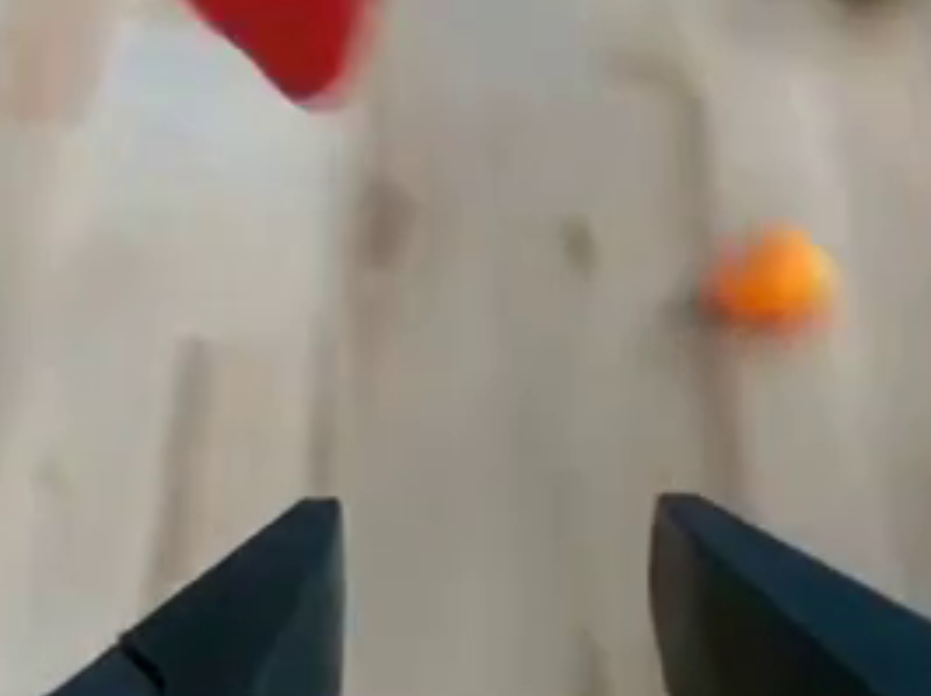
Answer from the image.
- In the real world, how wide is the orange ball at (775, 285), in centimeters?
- 3.6 centimeters
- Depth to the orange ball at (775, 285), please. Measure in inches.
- 13.9 inches
